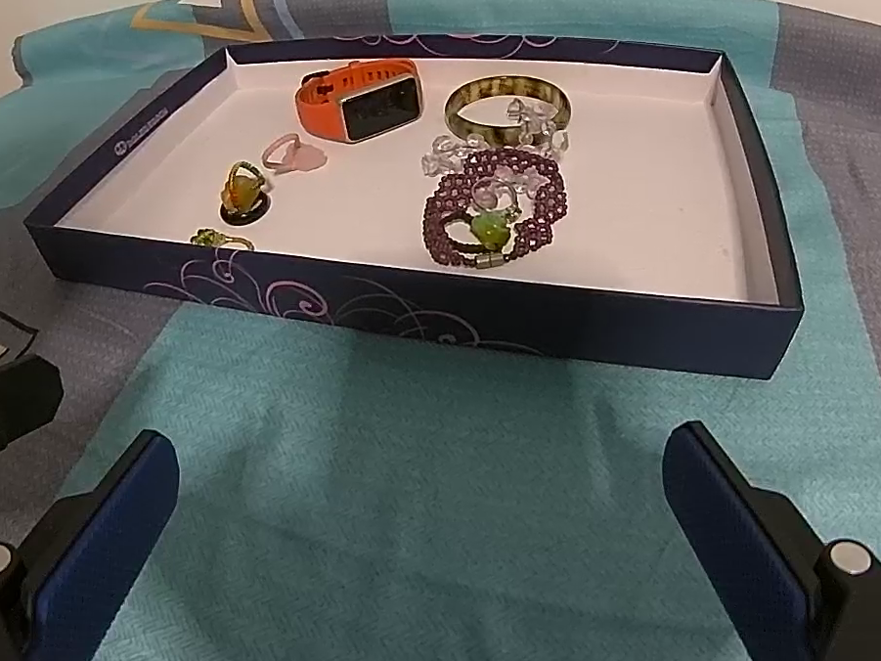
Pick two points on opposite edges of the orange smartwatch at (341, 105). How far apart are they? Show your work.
Real size ≈ 6.3 cm
Opposite edges: (298, 118), (420, 83)
Size in the image = sqrt((420 - 298)^2 + (118 - 83)^2) = 127 px
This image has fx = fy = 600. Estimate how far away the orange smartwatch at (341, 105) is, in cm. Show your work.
Distance = focal length * real size / size in the image = 600 * 6.3 / 127 = 29.8 cm
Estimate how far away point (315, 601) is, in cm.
13.1
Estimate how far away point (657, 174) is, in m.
0.243
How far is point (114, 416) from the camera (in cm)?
18.3
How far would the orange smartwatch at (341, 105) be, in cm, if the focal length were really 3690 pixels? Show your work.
Distance = focal length * real size / size in the image = 3690 * 6.3 / 127 = 183.0 cm
